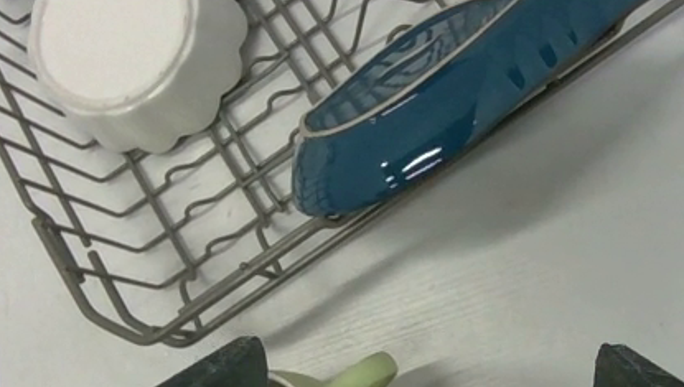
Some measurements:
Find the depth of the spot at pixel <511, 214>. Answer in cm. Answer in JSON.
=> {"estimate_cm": 42.0}
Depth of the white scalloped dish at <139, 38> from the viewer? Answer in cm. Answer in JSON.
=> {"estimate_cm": 46.1}
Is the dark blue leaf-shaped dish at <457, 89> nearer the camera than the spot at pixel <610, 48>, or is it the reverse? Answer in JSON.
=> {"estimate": "dark blue leaf-shaped dish at <457, 89>"}
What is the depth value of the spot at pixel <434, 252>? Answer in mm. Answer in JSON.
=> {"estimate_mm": 429}
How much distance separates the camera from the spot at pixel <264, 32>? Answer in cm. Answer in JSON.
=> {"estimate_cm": 50.0}
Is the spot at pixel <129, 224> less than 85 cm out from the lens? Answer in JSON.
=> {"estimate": true}
